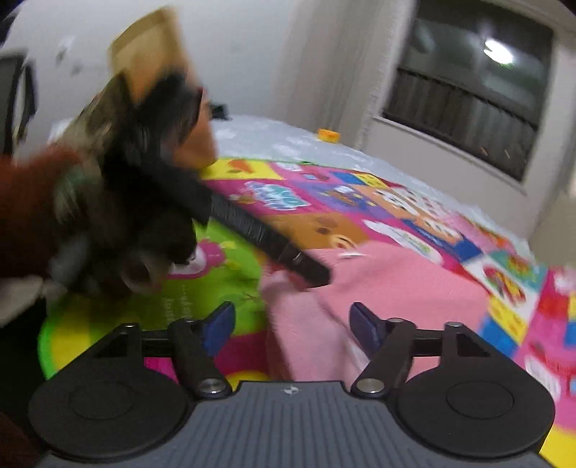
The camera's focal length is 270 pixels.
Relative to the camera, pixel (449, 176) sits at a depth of 1851 mm.
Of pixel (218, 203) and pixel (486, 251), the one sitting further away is pixel (486, 251).
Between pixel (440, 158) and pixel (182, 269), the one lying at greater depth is pixel (440, 158).
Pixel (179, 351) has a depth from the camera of 72 mm.
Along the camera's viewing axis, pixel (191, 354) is 70 mm out.
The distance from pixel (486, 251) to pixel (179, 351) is 773 mm.
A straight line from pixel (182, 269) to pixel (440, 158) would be 2198 mm long.
